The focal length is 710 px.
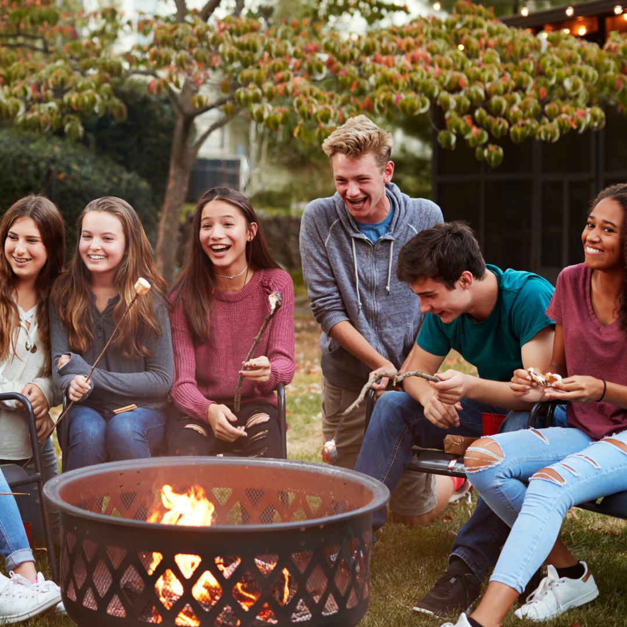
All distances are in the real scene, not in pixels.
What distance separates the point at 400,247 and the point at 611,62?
16.2 ft

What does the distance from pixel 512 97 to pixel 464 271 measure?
4.89 m

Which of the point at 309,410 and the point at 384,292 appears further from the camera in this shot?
the point at 309,410

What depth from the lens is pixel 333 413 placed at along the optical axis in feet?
11.4

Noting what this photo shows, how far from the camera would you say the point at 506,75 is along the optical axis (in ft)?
22.5

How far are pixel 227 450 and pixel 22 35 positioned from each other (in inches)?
267

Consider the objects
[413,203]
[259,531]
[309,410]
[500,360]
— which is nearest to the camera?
[259,531]

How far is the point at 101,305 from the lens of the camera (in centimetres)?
308

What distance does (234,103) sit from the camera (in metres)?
7.79

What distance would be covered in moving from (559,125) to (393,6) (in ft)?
8.50

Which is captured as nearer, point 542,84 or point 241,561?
point 241,561

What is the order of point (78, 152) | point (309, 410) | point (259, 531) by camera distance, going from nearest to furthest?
point (259, 531), point (309, 410), point (78, 152)

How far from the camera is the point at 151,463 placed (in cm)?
215

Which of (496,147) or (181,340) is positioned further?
(496,147)

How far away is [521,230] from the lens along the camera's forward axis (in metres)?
11.3

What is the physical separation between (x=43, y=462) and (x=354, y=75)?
16.0ft

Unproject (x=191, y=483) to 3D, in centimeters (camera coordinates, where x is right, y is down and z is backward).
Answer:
(-37, 52, -220)

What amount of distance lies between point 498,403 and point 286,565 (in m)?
1.34

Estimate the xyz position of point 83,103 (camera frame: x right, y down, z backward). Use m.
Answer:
(-2.14, -1.96, -6.66)

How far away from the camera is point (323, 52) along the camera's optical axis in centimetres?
692

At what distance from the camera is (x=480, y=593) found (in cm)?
268

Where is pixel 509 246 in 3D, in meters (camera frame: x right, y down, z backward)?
(3.14, -1.08, -11.47)

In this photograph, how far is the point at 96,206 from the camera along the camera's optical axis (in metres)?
3.06
